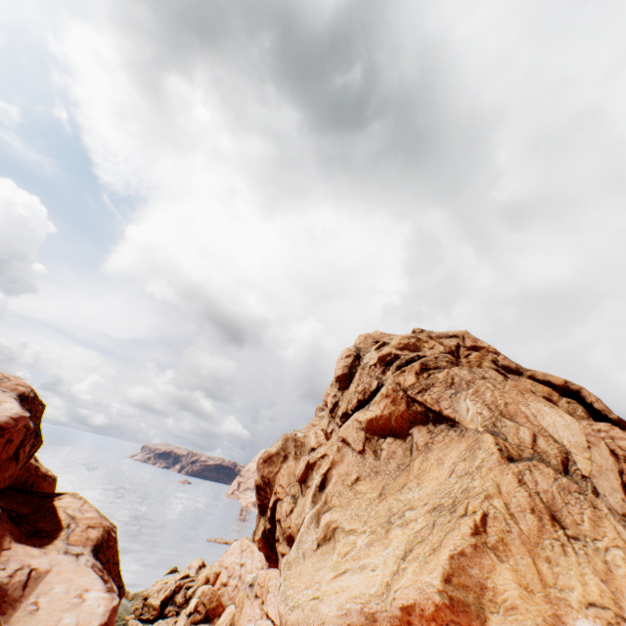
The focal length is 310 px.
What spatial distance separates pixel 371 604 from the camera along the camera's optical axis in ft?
43.3

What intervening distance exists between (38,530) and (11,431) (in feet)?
23.9

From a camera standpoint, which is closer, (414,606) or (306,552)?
(414,606)

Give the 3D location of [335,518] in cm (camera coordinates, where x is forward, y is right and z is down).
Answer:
(1769, 124, 1164)

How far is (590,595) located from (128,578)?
6654 centimetres

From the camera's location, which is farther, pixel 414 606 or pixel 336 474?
pixel 336 474

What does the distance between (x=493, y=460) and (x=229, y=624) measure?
39.3 m

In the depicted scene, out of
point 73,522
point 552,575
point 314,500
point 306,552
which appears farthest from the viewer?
point 73,522

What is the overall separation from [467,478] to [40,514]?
2990cm

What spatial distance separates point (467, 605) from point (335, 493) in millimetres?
8585

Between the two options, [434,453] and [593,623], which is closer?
[593,623]

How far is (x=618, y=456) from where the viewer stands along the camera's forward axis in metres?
20.6

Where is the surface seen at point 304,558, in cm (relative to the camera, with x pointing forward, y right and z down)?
(1664, -44, 1303)

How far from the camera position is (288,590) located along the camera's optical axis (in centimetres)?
1509

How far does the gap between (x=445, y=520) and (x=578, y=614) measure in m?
5.28

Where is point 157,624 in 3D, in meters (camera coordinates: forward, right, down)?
(38.22, -18.93, 38.04)

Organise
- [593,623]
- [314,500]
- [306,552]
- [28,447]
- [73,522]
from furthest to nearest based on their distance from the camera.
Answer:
[28,447]
[73,522]
[314,500]
[306,552]
[593,623]

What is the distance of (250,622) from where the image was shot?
29.8 meters

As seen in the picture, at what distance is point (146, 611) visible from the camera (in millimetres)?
40438

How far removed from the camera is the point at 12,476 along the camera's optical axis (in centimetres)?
2575

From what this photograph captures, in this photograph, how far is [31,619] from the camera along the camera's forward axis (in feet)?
53.8

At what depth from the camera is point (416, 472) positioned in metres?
19.4

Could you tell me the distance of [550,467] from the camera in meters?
18.1
